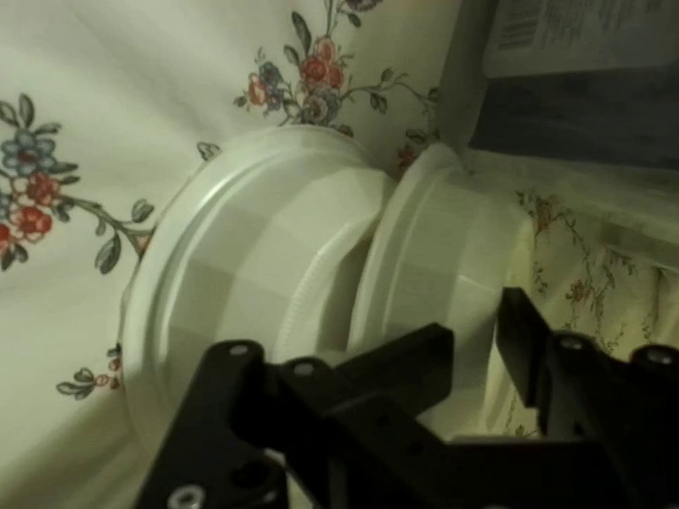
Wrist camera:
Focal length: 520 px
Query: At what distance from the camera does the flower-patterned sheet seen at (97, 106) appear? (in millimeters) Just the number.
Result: 121
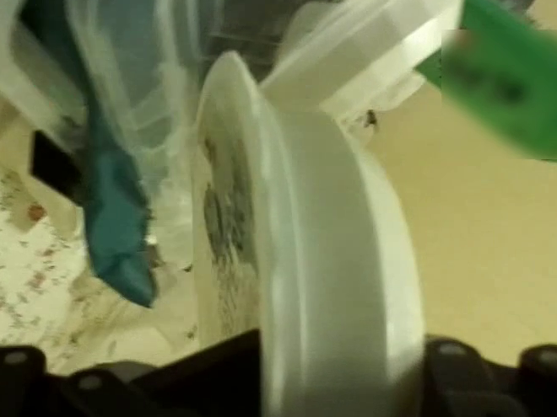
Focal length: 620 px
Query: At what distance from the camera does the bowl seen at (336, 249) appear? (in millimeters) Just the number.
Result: 127
